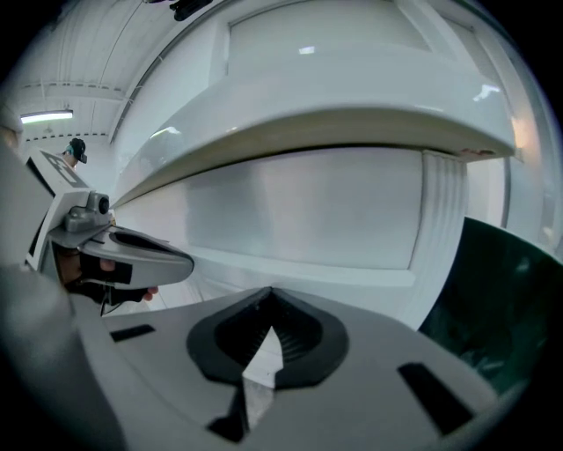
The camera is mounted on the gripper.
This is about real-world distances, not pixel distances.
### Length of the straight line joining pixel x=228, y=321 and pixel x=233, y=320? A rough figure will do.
5 mm

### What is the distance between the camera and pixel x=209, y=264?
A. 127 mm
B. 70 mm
A

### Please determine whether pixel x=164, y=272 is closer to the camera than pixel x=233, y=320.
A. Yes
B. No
B

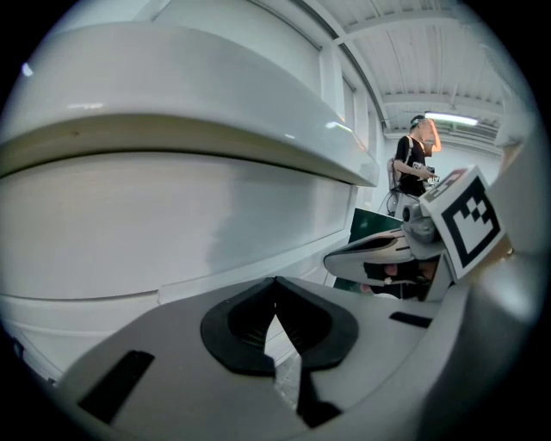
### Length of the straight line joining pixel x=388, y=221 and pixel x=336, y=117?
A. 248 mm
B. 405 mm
B

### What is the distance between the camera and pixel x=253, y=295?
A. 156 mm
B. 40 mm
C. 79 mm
C

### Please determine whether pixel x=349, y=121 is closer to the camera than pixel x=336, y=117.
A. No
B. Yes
A

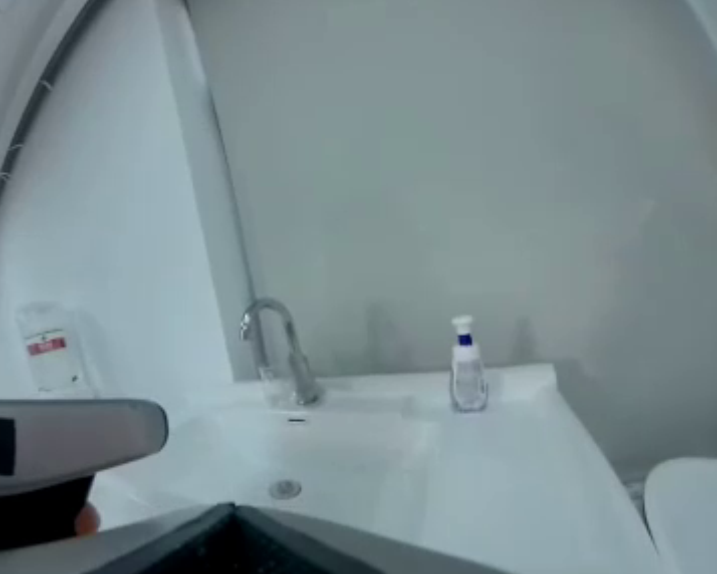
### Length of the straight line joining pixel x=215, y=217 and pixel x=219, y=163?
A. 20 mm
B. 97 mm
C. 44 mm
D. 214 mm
D

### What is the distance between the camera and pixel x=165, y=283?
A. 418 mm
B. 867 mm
B

